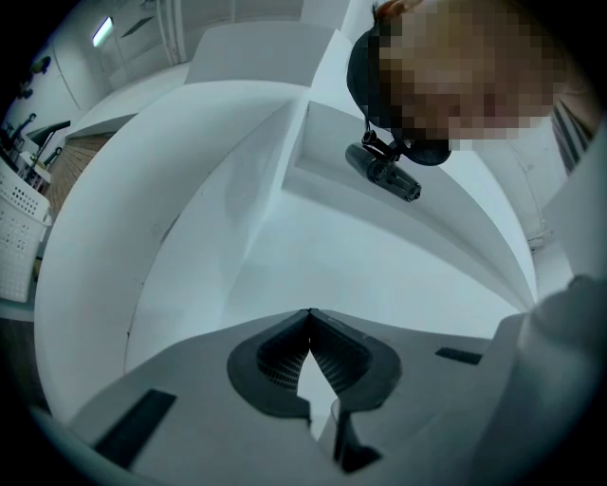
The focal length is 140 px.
- point 398,207 depth estimate (inches): 15.3
- point 408,242 or point 249,189 in front: point 249,189
- point 313,298 camera distance (inches): 10.6
- straight-line distance point 301,252 to point 177,203 (inches): 9.0
